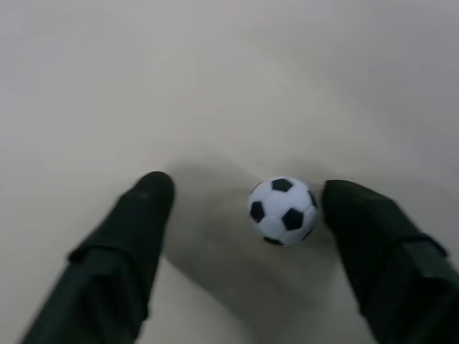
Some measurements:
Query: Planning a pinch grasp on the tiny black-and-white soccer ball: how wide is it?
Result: Roughly 1.9 centimetres.
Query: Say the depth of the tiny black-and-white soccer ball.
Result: Roughly 8.2 centimetres.
